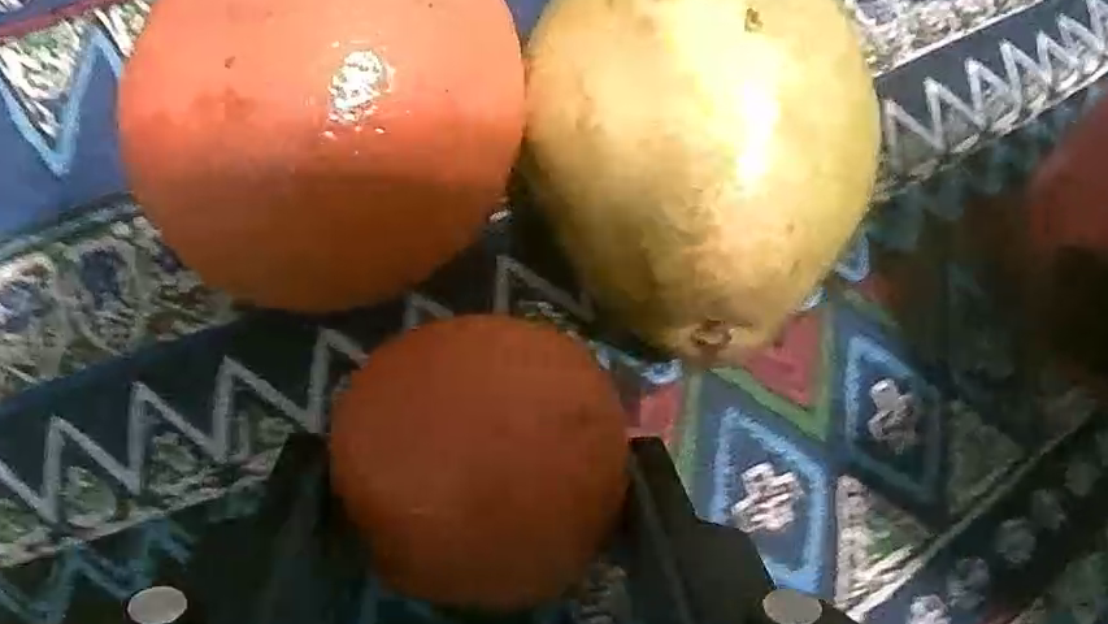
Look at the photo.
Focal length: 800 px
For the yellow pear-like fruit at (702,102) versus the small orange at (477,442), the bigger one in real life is the yellow pear-like fruit.
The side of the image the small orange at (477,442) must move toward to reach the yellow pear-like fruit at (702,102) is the right.
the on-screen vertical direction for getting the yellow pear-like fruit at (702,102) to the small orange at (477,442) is down
